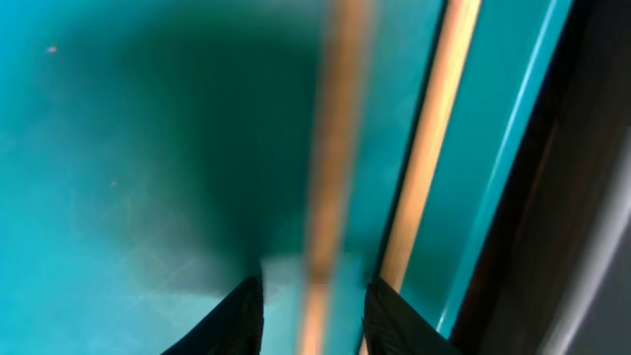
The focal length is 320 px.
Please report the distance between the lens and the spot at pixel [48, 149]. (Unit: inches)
3.0
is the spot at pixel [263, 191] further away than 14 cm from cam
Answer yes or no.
No.
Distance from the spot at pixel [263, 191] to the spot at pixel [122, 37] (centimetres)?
4.8
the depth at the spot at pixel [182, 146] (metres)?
0.080
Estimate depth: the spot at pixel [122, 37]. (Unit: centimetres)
7.1
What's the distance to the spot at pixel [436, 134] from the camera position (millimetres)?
83
